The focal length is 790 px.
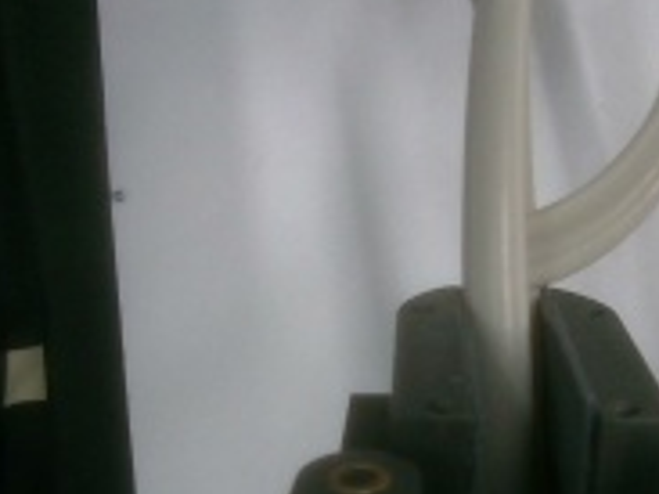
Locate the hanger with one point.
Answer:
[495,138]

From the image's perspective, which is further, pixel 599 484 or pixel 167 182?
pixel 167 182

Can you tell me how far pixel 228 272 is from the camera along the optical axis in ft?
0.595

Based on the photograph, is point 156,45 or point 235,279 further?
point 156,45

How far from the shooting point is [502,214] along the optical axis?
0.085m

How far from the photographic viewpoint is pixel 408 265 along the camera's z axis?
17.6cm

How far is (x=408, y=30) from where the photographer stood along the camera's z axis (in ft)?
0.636

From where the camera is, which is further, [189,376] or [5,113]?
[5,113]

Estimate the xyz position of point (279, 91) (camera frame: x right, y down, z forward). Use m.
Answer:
(-0.011, -0.037, 0.193)

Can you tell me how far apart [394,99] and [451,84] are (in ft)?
0.047

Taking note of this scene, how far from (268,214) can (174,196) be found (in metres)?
0.023

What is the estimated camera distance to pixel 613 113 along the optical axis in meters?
0.180

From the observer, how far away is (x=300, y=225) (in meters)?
0.182

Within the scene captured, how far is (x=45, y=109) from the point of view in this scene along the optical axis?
27.4 cm

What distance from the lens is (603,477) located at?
2.66 inches

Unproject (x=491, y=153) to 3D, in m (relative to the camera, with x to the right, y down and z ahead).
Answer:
(0.018, -0.010, 0.087)

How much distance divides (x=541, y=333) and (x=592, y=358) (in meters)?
0.011

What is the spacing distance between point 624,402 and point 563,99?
0.127 m
